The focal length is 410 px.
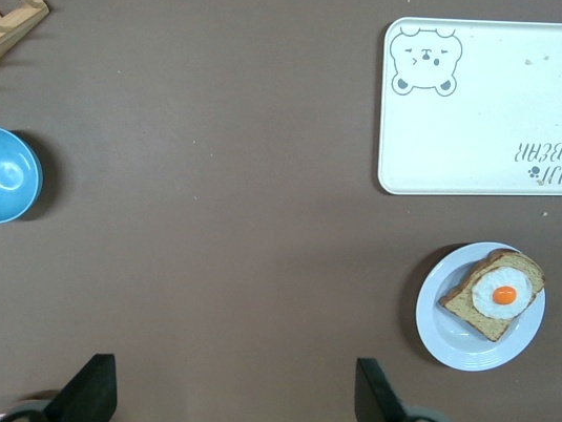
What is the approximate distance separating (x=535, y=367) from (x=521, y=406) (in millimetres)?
76

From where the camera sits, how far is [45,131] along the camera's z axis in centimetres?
59.2

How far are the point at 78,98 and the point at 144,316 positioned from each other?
0.35 meters

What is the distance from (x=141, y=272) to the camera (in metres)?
0.63

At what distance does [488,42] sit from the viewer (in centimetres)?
65.5

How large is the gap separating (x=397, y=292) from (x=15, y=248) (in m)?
0.61

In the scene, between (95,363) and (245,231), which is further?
(245,231)

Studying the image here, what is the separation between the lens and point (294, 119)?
2.082 feet

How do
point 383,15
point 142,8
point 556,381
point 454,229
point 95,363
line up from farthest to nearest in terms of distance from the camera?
point 556,381
point 454,229
point 383,15
point 142,8
point 95,363

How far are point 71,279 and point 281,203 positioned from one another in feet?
1.15

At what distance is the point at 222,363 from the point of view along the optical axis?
663mm

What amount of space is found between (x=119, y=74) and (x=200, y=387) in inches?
20.22

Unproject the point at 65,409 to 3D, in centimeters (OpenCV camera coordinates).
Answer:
(-6.1, 5.6, 11.0)

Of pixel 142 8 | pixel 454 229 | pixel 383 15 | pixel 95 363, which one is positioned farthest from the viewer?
pixel 454 229

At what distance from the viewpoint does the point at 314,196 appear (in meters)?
0.65

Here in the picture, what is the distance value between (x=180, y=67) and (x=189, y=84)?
0.03 meters

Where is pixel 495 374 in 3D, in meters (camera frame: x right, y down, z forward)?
(0.380, 0.290, 0.724)

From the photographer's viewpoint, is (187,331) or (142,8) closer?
(142,8)

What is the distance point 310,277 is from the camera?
2.181 feet

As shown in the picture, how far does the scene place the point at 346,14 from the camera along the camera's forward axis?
62.7cm

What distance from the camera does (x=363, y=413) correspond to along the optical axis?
0.14 meters

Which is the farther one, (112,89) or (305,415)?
(305,415)

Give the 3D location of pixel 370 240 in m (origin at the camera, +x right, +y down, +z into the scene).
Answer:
(0.145, 0.049, 0.670)
